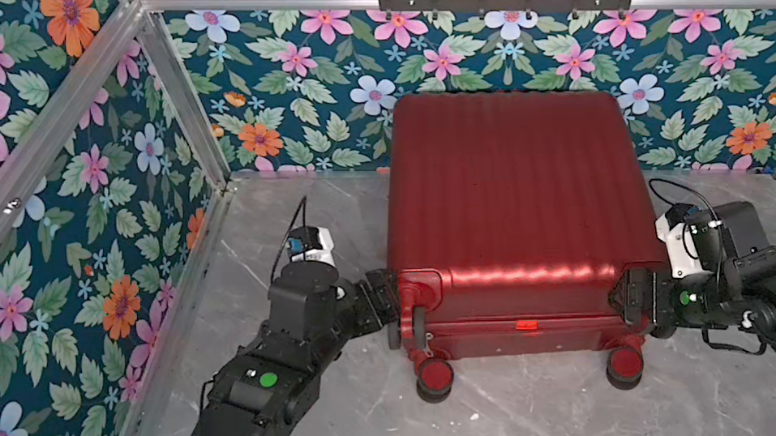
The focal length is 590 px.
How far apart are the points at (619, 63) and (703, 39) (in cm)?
14.5
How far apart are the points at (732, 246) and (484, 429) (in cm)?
48.8
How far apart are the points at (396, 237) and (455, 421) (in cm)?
29.8
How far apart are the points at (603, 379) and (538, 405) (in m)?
0.115
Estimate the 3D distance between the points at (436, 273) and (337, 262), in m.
0.364
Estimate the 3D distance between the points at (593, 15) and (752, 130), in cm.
42.9
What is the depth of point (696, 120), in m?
1.165
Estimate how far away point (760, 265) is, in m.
0.580
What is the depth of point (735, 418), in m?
0.904
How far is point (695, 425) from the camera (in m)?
0.896
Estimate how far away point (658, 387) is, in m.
0.940
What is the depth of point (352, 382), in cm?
93.7
